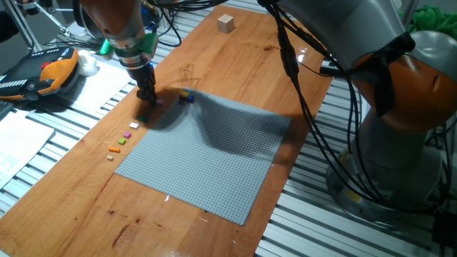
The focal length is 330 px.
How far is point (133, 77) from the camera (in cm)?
93.6
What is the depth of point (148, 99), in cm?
98.6
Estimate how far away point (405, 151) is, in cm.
65.1
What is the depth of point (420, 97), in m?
0.483
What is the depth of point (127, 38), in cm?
81.0
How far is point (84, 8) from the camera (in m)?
0.740
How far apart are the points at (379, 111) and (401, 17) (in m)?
0.147
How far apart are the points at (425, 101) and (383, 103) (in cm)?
5.7
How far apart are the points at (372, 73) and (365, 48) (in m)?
0.040
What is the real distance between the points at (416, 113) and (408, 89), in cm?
3.8
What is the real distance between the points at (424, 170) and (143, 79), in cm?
73.5
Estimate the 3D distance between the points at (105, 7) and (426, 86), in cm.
64.0
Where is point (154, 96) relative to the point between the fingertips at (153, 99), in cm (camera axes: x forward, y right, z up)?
0.7, 0.1, 1.2
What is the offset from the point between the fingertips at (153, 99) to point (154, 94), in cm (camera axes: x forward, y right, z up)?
0.1, 0.2, 1.6
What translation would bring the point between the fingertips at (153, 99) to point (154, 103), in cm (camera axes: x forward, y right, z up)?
-1.9, 0.7, -1.3
